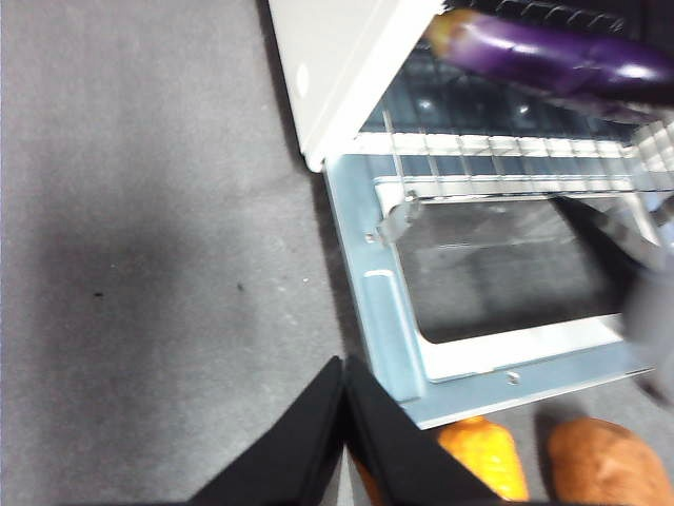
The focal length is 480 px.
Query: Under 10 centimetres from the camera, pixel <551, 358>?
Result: no
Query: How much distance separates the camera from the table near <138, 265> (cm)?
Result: ~27.0 centimetres
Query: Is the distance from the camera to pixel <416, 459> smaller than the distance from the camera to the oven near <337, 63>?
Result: yes
